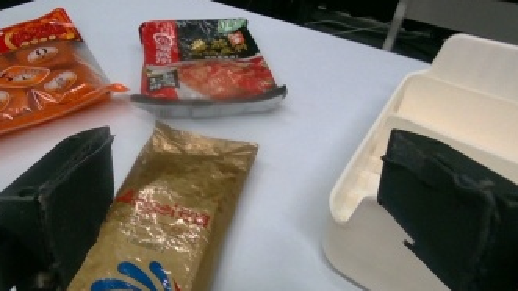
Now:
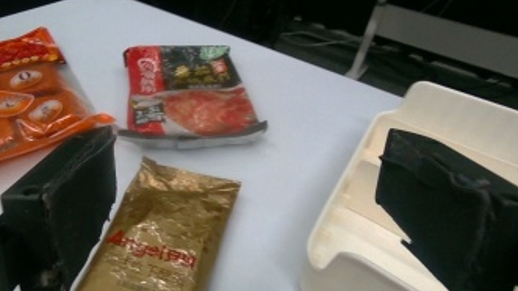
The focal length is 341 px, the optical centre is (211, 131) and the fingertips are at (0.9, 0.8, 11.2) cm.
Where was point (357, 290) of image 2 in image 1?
[384, 240]
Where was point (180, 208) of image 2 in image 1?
[194, 169]
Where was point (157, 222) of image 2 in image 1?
[169, 182]
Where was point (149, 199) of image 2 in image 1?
[162, 162]
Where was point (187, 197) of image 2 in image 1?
[201, 159]
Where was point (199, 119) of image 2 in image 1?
[214, 84]
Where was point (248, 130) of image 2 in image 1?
[266, 95]
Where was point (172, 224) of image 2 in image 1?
[185, 184]
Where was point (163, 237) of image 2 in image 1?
[175, 196]
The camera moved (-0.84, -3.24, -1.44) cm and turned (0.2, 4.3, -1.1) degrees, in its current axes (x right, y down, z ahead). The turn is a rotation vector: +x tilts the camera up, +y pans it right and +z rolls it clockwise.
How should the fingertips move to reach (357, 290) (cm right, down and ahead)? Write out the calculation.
In image 1: (384, 240)
Lens distortion: small
Without the rotation = (384, 240) rotated by (-0.2, -4.3, 1.1) degrees = (351, 241)
Shift in y = 241 − 290 = -49 px
Pixels from centre = 241 − 131 = 110 px
Depth = (focal length × move down − pixels from centre × move ahead) ÷ shift = (341 × (-3.24) − 110 × (-1.44)) ÷ (-49) = (-1104.84 − (-158.4)) ÷ (-49) = -946.44 ÷ (-49) = 19.3 cm
Right of the camera = (x − centre x) × depth ÷ focal length = (357 − 211) × 19.3 ÷ 341 = 8.3 cm
Down from the camera = (y − centre y) × depth ÷ focal length = (290 − 131) × 19.3 ÷ 341 = 9.0 cm
Offset = (right, down, depth) − fingertips = (8.3, 9.0, 19.3) − (0.9, 0.8, 11.2) = (7.4, 8.2, 8.1) cm
Between the fingers? no
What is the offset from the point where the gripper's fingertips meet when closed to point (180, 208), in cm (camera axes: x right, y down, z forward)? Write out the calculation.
In image 1: (194, 169)
Lens distortion: small
Without the rotation = (194, 169) rotated by (-0.2, -4.3, 1.1) degrees = (167, 170)
Shift in y = 170 − 208 = -38 px
Pixels from centre = 170 − 131 = 39 px
Depth = (focal length × move down − pixels from centre × move ahead) ÷ shift = (341 × (-3.24) − 39 × (-1.44)) ÷ (-38) = (-1104.84 − (-56.16)) ÷ (-38) = -1048.68 ÷ (-38) = 27.6 cm
Right of the camera = (x − centre x) × depth ÷ focal length = (180 − 211) × 27.6 ÷ 341 = -2.5 cm
Down from the camera = (y − centre y) × depth ÷ focal length = (208 − 131) × 27.6 ÷ 341 = 6.2 cm
Offset = (right, down, depth) − fingertips = (-2.5, 6.2, 27.6) − (0.9, 0.8, 11.2) = (-3.4, 5.4, 16.4) cm
Between the fingers? no
